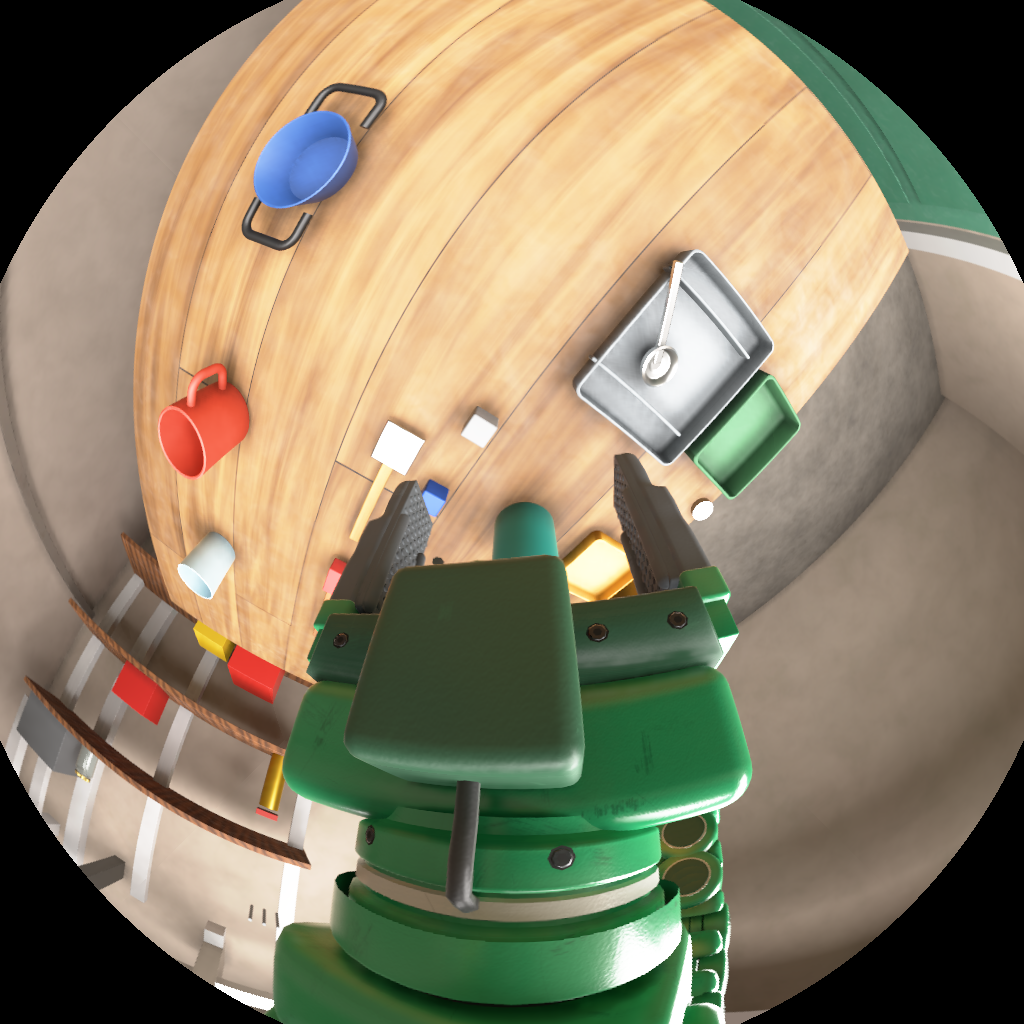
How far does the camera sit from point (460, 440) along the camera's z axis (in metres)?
0.34

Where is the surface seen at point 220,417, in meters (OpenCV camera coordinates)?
(-0.311, -0.101, 0.256)

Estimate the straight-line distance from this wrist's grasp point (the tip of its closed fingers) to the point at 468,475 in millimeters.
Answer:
212

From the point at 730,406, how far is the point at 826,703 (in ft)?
7.04

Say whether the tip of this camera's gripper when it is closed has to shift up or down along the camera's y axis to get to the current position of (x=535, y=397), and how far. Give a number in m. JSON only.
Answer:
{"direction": "up", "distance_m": 0.100}

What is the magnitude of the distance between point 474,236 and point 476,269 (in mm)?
32

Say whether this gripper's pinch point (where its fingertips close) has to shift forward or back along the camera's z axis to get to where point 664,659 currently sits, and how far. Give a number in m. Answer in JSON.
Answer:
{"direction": "back", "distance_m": 0.101}

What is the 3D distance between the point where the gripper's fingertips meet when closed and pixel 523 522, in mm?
190

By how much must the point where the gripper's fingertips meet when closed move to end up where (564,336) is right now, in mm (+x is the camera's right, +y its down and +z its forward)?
(45, -148, 116)

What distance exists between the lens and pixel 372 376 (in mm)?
294

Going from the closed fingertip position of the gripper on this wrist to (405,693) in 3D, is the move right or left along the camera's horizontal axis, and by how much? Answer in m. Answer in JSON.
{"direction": "left", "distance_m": 0.016}

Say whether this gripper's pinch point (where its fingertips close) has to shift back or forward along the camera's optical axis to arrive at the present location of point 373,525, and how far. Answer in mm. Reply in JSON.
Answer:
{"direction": "back", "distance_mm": 30}

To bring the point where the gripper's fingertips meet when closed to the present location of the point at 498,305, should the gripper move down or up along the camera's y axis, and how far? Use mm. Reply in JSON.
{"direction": "up", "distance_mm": 171}

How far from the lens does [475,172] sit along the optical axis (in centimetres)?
18.1

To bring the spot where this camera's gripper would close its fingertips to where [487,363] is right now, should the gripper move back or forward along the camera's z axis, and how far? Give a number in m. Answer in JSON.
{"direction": "forward", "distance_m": 0.132}

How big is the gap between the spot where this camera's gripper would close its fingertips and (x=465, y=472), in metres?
0.21

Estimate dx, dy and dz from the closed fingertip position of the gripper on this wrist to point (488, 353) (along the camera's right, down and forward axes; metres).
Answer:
(-0.024, -0.135, 0.127)

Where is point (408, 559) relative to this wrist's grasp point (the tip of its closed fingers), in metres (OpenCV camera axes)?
(-0.045, 0.029, -0.024)

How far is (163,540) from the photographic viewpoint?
1.451 ft

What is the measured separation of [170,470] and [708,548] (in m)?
1.96
